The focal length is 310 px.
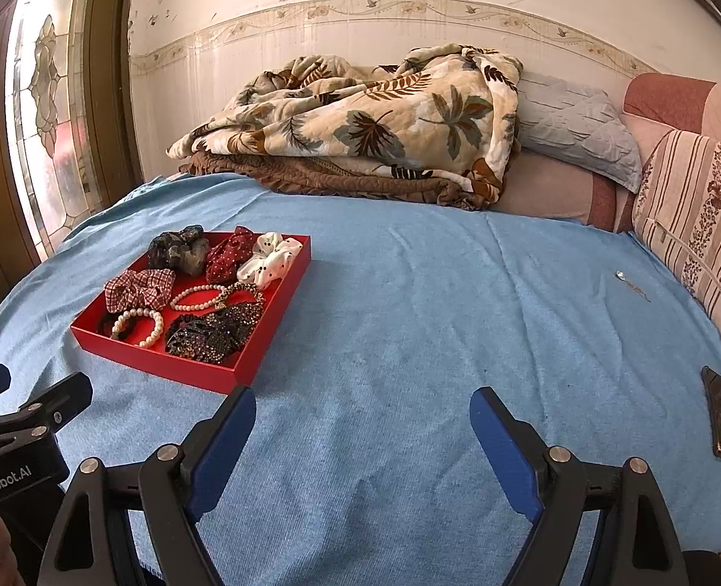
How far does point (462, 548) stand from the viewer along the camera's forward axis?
13.5 cm

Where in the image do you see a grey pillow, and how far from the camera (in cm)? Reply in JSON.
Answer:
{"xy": [574, 124], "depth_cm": 49.2}

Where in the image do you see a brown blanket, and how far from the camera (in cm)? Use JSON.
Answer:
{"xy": [318, 176], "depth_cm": 63.4}

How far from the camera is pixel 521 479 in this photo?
6.5cm

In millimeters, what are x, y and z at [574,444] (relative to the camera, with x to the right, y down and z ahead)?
(177, 123, 187)

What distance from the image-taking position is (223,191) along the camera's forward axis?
646 mm

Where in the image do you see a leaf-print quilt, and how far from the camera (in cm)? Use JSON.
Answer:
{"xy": [368, 124], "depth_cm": 55.4}

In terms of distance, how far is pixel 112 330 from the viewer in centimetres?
27.2

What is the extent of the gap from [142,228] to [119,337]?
1.231ft

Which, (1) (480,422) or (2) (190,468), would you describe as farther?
(1) (480,422)

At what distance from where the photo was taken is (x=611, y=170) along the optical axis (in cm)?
50.8

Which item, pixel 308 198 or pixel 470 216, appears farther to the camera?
pixel 308 198

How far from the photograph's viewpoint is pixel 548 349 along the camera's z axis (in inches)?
11.14

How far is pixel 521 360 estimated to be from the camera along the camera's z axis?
0.896 feet

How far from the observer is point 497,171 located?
562 millimetres

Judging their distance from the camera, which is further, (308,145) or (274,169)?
(274,169)

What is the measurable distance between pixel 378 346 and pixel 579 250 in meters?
0.46

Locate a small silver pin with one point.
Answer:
(632, 286)

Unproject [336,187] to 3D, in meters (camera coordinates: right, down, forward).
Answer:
(-0.051, -0.230, 0.644)

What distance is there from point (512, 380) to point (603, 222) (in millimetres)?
641

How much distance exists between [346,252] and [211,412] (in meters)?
0.29

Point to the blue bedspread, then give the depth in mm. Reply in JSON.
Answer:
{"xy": [418, 309], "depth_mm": 339}
